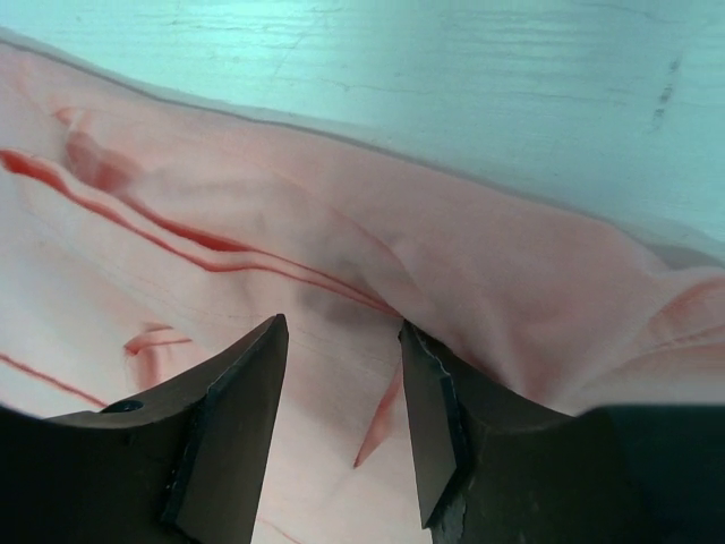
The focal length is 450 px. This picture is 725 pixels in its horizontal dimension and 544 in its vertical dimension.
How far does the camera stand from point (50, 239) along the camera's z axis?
0.239m

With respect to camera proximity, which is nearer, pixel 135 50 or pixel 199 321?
pixel 135 50

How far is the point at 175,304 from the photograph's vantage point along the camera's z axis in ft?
0.610

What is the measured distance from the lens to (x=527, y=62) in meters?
0.105

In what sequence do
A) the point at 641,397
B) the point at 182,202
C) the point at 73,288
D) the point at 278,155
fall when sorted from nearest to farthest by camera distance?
the point at 641,397 < the point at 278,155 < the point at 182,202 < the point at 73,288

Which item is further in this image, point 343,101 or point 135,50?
point 135,50

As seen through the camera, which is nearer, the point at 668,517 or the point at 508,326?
the point at 668,517

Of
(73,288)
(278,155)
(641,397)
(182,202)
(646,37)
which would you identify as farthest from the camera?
(73,288)

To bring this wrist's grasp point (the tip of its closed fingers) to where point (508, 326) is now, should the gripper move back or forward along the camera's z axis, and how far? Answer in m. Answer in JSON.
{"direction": "back", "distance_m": 0.021}

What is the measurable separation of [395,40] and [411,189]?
4.0 cm

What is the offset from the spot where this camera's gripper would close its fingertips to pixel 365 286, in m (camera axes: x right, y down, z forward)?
(0.007, -0.014, 0.002)

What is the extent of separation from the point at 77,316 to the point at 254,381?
21.5cm

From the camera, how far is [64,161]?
20.3 centimetres

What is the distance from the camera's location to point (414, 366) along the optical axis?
123 mm

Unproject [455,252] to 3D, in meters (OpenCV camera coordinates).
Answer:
(0.027, -0.008, 0.128)

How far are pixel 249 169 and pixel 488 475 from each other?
5.04 inches

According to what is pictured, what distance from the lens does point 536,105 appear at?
0.353 feet

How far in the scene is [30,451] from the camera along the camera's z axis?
0.130 ft

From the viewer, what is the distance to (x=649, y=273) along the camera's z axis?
0.352ft

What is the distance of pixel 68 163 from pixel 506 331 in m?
0.203

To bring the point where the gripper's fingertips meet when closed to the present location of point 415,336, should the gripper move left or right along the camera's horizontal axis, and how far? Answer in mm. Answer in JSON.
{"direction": "right", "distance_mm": 21}

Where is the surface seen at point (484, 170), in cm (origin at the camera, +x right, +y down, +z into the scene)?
(3.3, -2.9, 12.0)

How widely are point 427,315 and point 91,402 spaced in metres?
0.280

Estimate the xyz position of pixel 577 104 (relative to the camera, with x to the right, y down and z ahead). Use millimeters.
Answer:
(50, -41, 103)

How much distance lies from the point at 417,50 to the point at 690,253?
8.4 centimetres

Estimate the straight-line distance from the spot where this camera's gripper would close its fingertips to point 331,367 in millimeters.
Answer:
34

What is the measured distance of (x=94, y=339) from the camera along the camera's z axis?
0.867 feet
